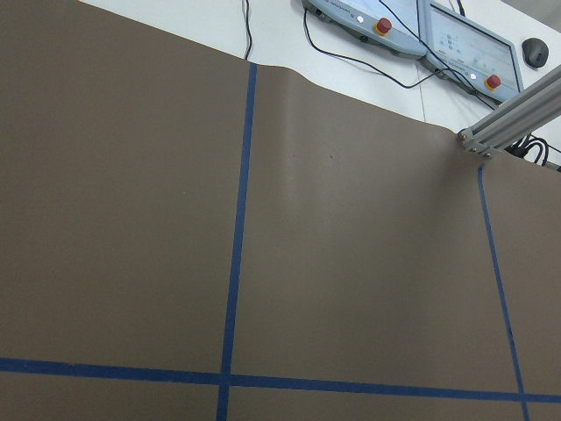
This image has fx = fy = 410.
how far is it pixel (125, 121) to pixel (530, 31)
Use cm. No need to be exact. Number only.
128

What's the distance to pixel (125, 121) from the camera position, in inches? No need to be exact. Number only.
17

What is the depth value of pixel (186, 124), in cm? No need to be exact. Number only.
47

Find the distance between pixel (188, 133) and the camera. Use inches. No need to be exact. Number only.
18

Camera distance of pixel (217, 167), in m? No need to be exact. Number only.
0.47

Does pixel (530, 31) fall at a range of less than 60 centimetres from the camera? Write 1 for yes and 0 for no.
0

